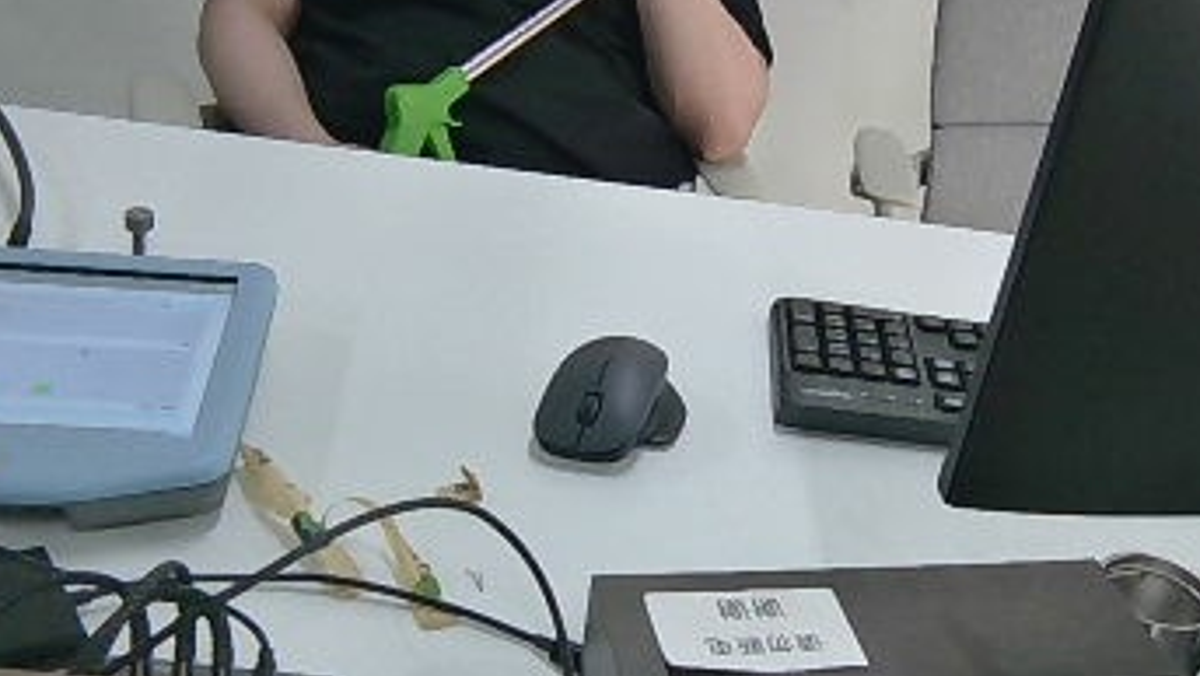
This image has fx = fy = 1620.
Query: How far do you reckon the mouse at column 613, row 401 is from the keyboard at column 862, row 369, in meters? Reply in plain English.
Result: Straight-line distance, the mouse at column 613, row 401 to the keyboard at column 862, row 369: 0.166 m.
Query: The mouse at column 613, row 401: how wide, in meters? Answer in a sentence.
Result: The physical width of the mouse at column 613, row 401 comes out to 0.074 m.
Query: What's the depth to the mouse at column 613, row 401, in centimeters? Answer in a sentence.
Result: The depth of the mouse at column 613, row 401 is 84.1 cm.
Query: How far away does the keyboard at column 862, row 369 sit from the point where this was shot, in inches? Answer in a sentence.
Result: From the viewpoint of this photo, the keyboard at column 862, row 369 is 36.8 in away.
